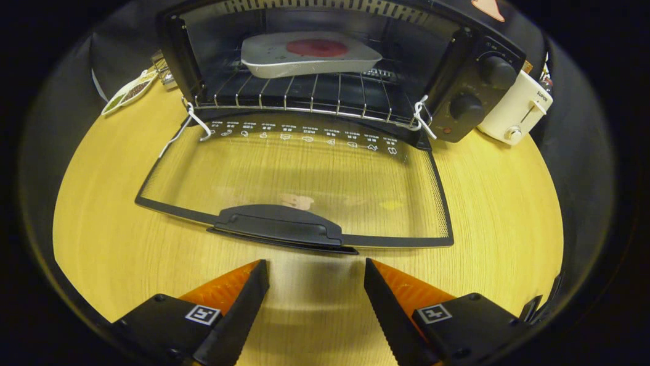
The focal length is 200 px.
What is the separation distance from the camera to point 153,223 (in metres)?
0.141

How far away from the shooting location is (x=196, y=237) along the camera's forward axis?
5.66 inches

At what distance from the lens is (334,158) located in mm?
203

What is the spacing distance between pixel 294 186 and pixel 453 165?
0.200 metres

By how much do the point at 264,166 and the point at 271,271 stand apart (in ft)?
0.375

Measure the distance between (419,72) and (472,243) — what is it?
0.225 meters

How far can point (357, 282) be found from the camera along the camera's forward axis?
145mm

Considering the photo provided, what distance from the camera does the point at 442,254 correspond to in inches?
6.20

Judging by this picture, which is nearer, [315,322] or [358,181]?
[315,322]

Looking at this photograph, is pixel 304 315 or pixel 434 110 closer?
pixel 304 315

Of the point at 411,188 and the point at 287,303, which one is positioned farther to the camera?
the point at 411,188

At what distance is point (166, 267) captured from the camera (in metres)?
0.122

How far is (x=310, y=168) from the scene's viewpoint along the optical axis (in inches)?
7.57

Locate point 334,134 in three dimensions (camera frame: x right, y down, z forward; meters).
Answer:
(0.012, -0.064, 0.226)

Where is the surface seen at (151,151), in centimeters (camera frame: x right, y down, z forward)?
(-23.7, -5.0, 18.9)

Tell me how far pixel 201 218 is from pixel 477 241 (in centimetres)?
27.8

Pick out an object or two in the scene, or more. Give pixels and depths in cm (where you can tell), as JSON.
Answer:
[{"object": "pale plate", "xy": [265, 60]}, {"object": "white pop-up toaster", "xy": [514, 112]}, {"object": "small packet", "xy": [129, 92]}, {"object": "wooden table", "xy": [104, 248]}, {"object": "black toaster oven", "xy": [469, 91], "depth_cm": 13.7}, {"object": "wire rack", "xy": [314, 99]}]

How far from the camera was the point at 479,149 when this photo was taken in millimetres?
245
